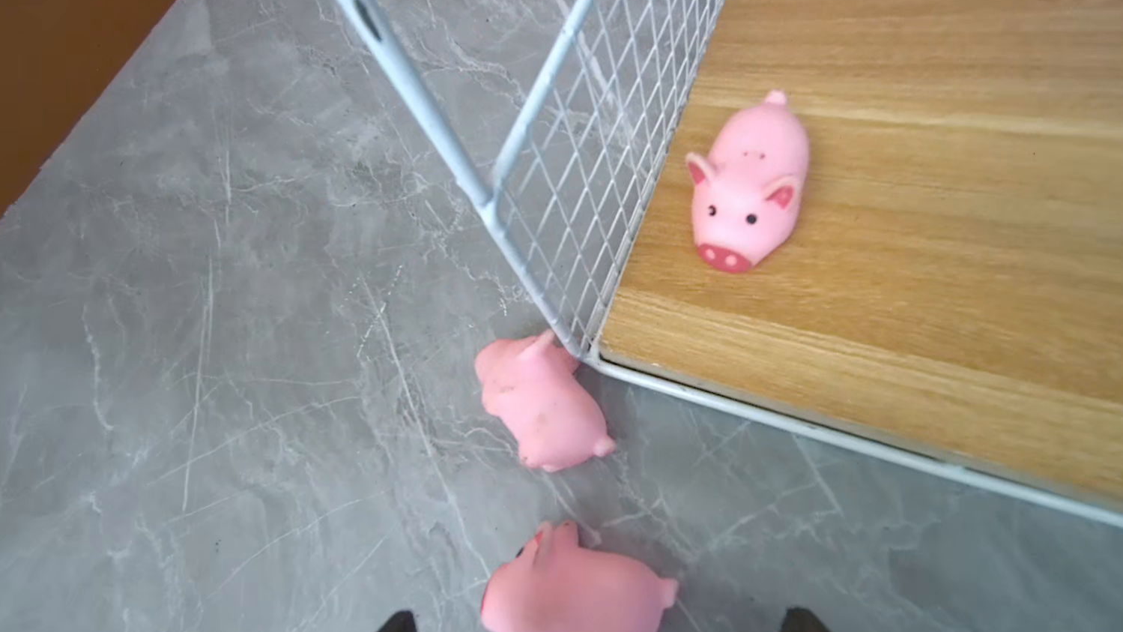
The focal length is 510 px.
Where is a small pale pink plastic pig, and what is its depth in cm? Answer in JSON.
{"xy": [749, 178], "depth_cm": 14.2}
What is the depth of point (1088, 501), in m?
0.121
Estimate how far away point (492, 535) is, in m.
0.164
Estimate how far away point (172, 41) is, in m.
0.350
